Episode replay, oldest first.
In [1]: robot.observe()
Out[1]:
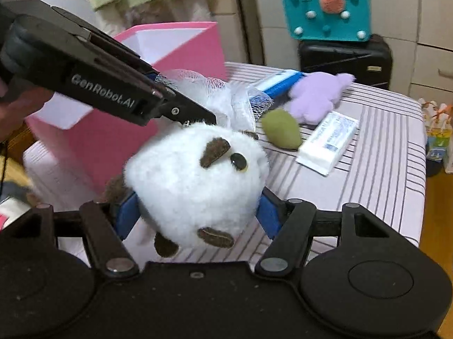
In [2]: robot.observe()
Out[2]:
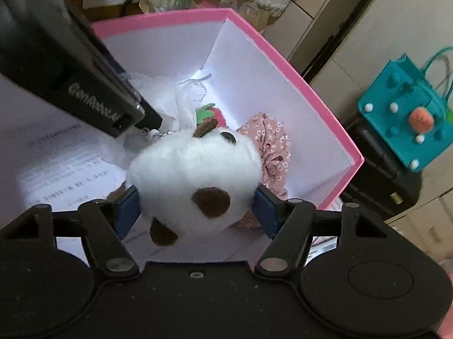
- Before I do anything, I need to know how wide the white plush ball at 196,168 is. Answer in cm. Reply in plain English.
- Approximately 7.0 centimeters.
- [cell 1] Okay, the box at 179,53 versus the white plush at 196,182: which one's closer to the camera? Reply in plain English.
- The white plush sits closer.
